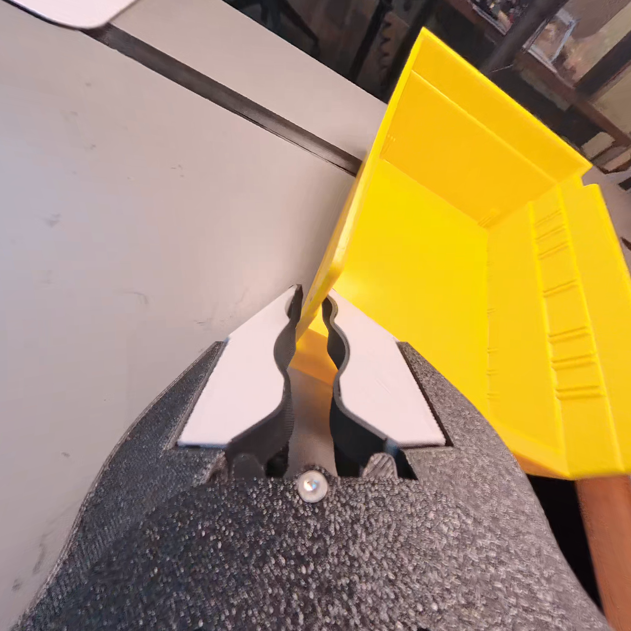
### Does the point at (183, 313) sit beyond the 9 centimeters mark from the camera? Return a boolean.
True

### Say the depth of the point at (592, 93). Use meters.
1.137

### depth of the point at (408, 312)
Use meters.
0.235

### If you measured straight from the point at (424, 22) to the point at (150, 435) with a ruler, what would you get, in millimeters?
1947

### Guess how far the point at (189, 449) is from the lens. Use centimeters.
6.2

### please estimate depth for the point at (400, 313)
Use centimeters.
23.1

